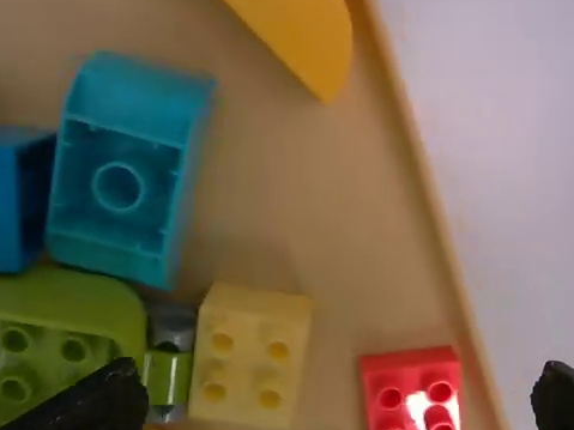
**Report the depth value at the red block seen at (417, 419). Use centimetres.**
around 15.4 cm

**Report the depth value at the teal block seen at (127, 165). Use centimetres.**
around 12.4 cm

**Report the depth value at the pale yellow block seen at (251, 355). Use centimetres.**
around 13.9 cm

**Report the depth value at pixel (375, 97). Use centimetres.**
around 13.6 cm

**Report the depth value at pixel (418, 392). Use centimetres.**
around 15.1 cm

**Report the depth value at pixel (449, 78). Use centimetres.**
around 13.5 cm

